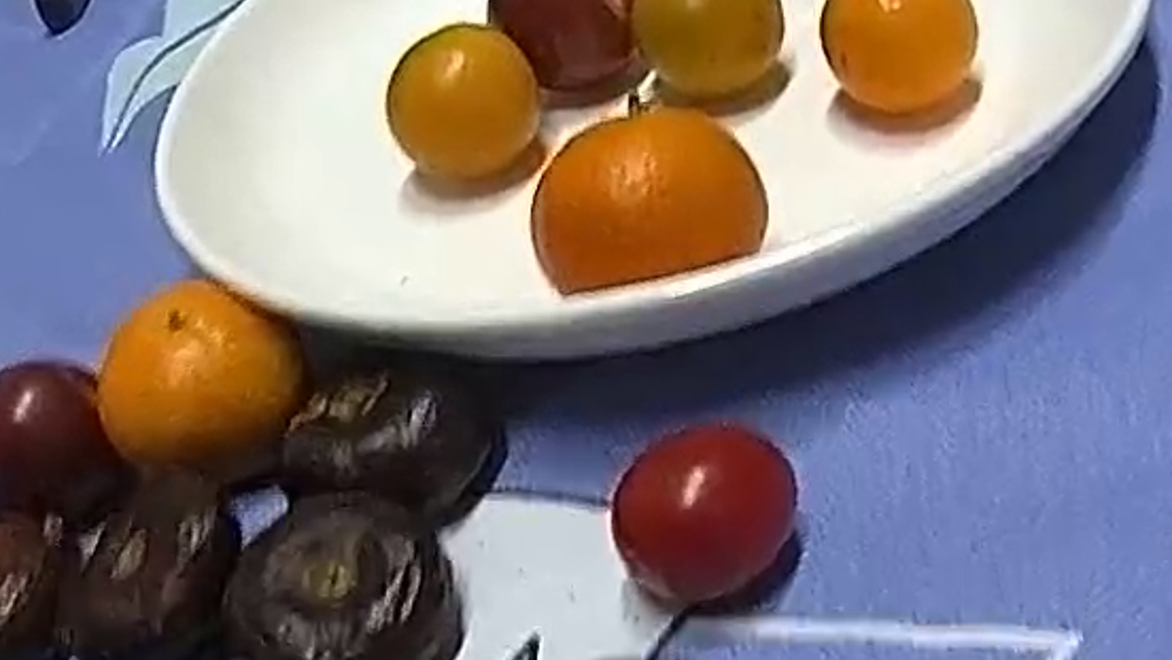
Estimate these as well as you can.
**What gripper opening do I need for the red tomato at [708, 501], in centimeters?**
About 3.0 centimeters

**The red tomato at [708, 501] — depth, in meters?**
About 0.207 meters

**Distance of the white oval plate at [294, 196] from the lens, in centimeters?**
About 32.7 centimeters

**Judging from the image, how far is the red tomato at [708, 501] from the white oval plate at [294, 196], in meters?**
About 0.169 meters

